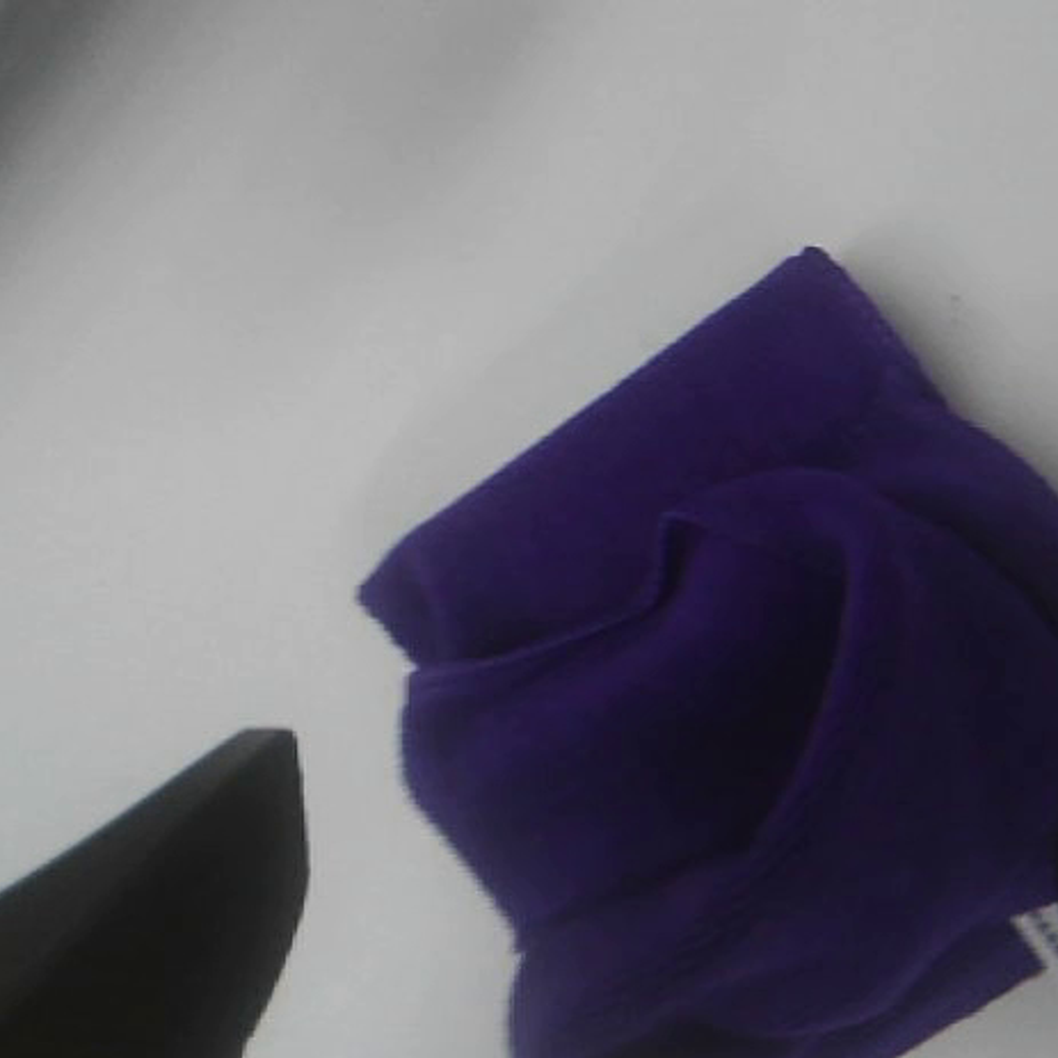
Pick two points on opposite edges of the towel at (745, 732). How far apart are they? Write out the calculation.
True size: about 13.0 cm
Edge pixels: (536, 444), (956, 1023)
Size in the image = sqrt((956 - 536)^2 + (1023 - 444)^2) = 715 px
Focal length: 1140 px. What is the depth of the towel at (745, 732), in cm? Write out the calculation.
Distance from the camera = focal length * true size / size in the image = 1140 * 13.0 / 715 = 20.7 cm
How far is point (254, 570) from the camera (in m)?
0.25
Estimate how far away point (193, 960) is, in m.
0.10
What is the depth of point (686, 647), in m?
0.20
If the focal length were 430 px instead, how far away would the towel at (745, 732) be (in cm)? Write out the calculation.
Distance from the camera = focal length * true size / size in the image = 430 * 13.0 / 715 = 7.8 cm
